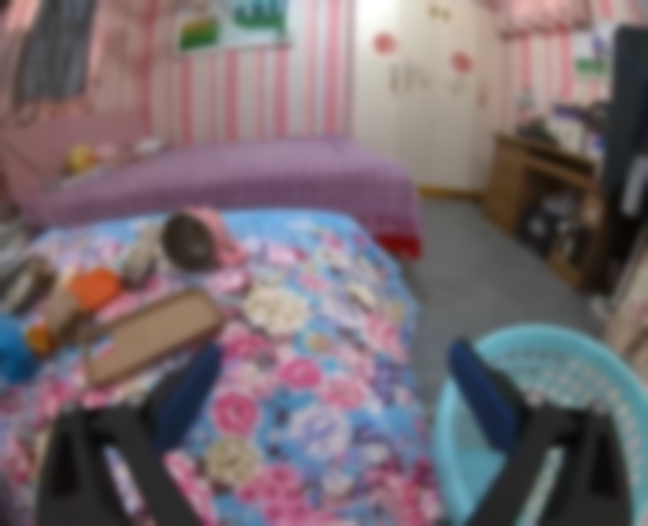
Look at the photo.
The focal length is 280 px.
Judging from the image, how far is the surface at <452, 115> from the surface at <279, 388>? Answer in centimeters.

It's about 266.7 cm.

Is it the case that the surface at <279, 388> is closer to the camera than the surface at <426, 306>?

yes

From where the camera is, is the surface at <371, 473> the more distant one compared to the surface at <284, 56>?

no

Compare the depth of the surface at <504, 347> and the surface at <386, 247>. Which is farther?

My answer is the surface at <386, 247>.

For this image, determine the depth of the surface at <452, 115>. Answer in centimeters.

Estimated at 207.6 cm.

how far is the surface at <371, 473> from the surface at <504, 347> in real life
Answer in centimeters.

Roughly 17.1 cm.

